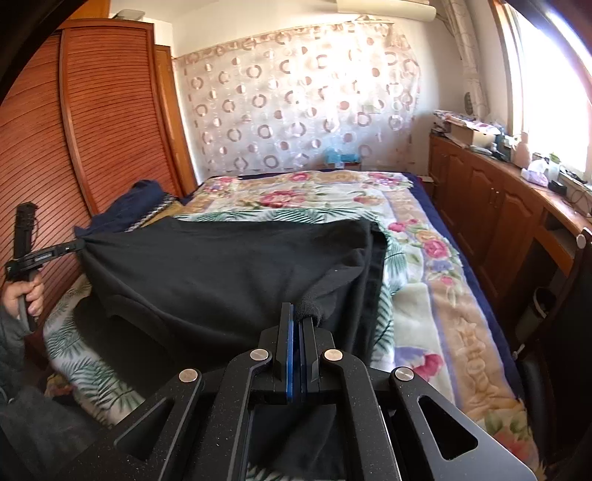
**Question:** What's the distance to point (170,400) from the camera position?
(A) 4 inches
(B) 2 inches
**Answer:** B

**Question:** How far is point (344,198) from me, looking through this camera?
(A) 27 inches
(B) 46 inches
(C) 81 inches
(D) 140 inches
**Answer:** B

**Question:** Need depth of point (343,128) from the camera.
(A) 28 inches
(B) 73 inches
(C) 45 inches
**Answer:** B

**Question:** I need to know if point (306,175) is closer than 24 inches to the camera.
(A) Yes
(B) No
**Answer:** B

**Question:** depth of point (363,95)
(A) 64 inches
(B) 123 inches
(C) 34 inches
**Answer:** A

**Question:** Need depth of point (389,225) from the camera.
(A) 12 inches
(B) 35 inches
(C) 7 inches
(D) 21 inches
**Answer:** B

